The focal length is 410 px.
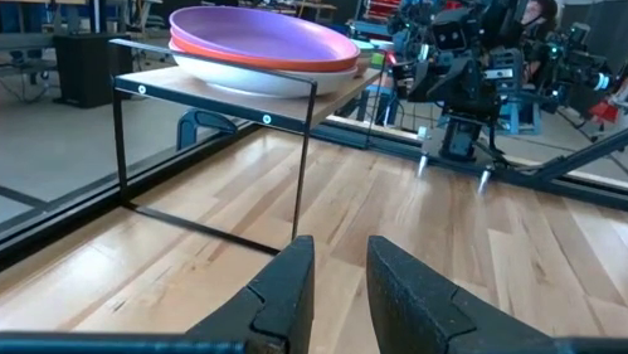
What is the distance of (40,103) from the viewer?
11.032 ft

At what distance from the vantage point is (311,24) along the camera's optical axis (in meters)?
0.481

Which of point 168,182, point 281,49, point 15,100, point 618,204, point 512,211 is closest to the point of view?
point 281,49

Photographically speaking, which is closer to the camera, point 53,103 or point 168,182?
point 168,182

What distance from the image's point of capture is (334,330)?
0.330 m

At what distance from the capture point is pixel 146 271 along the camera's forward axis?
36.2cm

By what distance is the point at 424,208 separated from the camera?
56.8 centimetres

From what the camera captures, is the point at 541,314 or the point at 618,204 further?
the point at 618,204

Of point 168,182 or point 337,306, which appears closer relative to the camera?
point 337,306

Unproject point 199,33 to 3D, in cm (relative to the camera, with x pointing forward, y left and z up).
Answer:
(41.7, 11.7, 14.7)

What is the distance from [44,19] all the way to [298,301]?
466.8 centimetres

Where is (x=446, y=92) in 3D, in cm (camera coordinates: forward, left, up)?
(56.1, -18.1, 11.5)

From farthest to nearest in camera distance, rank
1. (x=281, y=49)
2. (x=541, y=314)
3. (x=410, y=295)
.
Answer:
(x=281, y=49) → (x=541, y=314) → (x=410, y=295)

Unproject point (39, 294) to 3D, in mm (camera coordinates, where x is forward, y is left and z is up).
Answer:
(316, 218, -93)

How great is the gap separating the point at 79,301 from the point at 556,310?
1.419ft

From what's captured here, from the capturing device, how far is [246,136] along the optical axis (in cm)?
73.3

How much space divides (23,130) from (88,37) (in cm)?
97.0

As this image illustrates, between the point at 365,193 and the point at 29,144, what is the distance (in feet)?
9.364

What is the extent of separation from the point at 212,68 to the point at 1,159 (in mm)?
2709

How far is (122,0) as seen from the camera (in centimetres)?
446.7

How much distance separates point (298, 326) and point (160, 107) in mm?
4039

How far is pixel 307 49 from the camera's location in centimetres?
45.5

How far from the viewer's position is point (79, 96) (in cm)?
345.4
